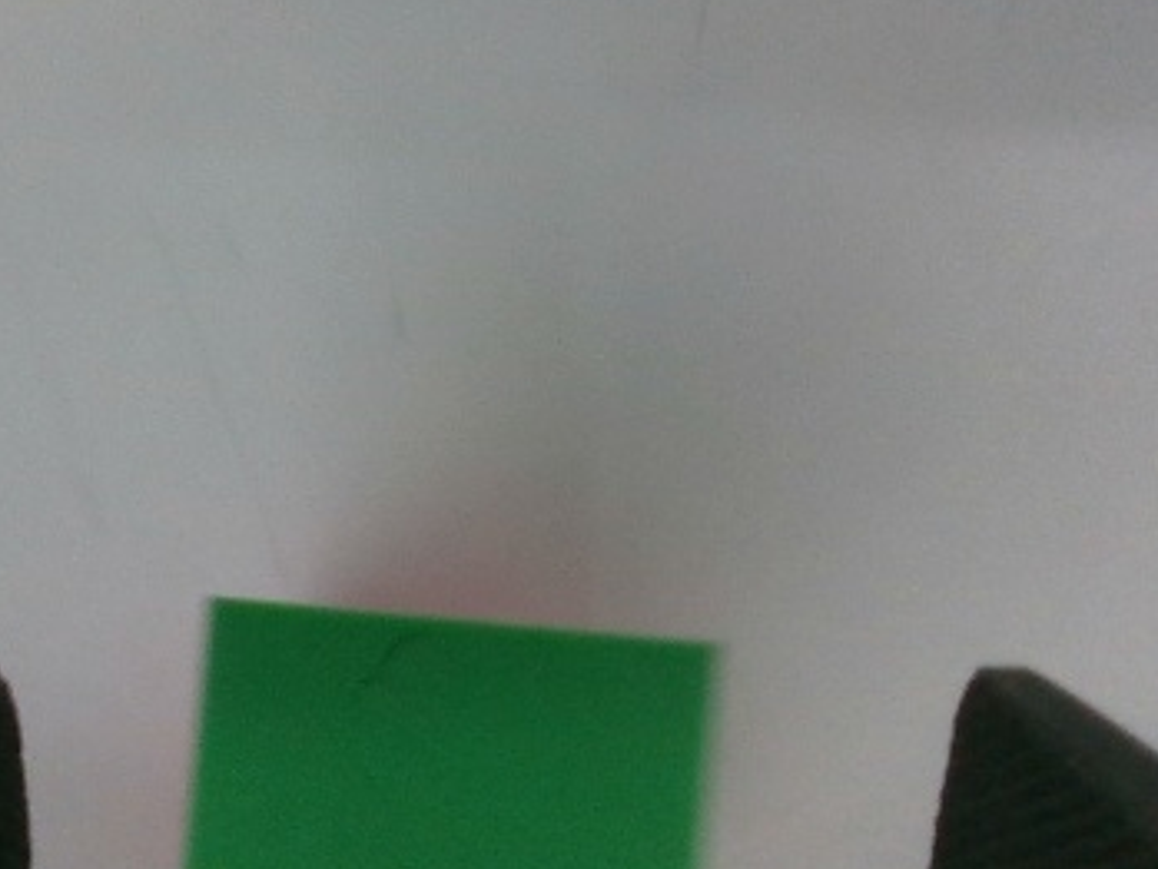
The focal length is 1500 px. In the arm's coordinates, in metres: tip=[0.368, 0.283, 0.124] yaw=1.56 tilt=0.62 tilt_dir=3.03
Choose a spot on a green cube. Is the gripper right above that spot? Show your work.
Green cube: pixel (446, 794)
Spot straight below the gripper: (449, 804)
Offset right in the picture: about -0.001 m
Offset up in the picture: about 0.001 m
Picture right, in the arm's axes = (cos(yaw), sin(yaw)) = (cos(1.56), sin(1.56)) = (0.011, 1.000)
Picture up, in the arm's axes = (-sin(yaw), cos(yaw)) = (-1.000, 0.011)
Move = offset right * picture right + offset up * picture up = -0.001 * (0.011, 1.000) + 0.001 * (-1.000, 0.011) = (-0.001, -0.001) m
Goal = tip + move = (0.368, 0.283) + (-0.001, -0.001) = (0.367, 0.282) m
Distance to move = sqrt((-0.001)^2 + (-0.001)^2) = 0.001 m
Lined up (within 0.02 m)? 0.001 < 0.02, so yes
